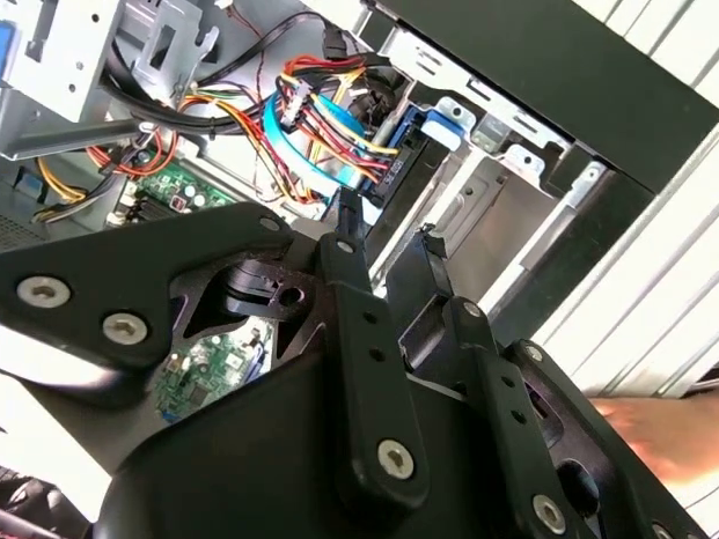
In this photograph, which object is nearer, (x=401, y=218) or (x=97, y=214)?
(x=401, y=218)

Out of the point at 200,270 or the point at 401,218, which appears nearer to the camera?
the point at 200,270

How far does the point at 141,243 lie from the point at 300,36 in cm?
28.8

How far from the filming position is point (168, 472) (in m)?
0.055

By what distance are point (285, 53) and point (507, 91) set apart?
21.1 cm

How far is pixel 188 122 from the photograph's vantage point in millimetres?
286

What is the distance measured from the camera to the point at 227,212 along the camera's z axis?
4.18 inches

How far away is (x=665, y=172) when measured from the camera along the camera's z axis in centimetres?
17.7

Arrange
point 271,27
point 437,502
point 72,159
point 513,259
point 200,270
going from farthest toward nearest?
point 72,159, point 271,27, point 513,259, point 200,270, point 437,502

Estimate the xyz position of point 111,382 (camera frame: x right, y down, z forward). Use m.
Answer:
(-0.034, 0.016, 0.063)

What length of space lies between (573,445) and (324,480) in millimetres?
64

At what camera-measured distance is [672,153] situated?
0.572ft

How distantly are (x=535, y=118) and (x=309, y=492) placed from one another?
0.541ft

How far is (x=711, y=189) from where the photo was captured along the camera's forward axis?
0.349m

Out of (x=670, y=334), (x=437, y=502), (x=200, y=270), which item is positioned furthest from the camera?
(x=670, y=334)

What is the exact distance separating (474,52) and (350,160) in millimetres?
62

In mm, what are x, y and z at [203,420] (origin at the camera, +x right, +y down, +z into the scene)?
(-22, 21, 64)

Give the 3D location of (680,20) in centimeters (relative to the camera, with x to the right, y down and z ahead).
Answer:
(21.8, -17.0, 31.0)

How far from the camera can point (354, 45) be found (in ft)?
0.888

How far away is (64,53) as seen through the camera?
186 millimetres

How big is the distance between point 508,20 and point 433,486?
15.9cm

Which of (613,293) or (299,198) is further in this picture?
(613,293)

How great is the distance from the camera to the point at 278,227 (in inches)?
4.44
